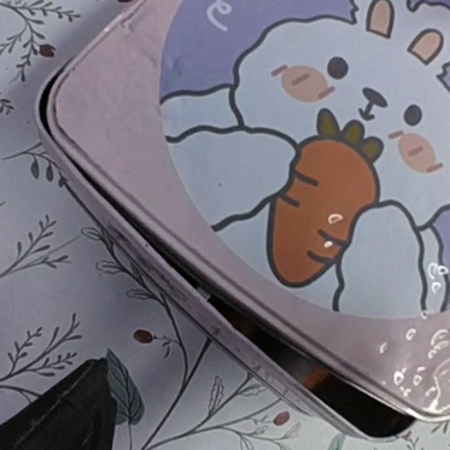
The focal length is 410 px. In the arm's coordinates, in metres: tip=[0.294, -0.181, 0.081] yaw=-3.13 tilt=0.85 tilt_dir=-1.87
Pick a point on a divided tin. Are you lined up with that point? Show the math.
Divided tin: at (327, 130)
Going straight down, the gripper lands at: (224, 361)
Offset right in the picture ≈ 0.020 m
Offset up in the picture ≈ 0.080 m
Picture right, in the arm's axes = (cos(yaw), sin(yaw)) = (cos(-3.13), sin(-3.13)) = (-1.000, -0.012)
Picture up, in the arm's axes = (-sin(yaw), cos(yaw)) = (0.012, -1.000)
Move = offset right × picture right + offset up × picture up = 0.020 × (-1.000, -0.012) + 0.080 × (0.012, -1.000) = (-0.019, -0.080) m
Target = tip + move = (0.294, -0.181) + (-0.019, -0.080) = (0.275, -0.261) m
Distance to move = √((-0.019)² + (-0.080)²) = 0.082 m
Lined up (within 0.02 m)? 0.082 ≥ 0.02, so no
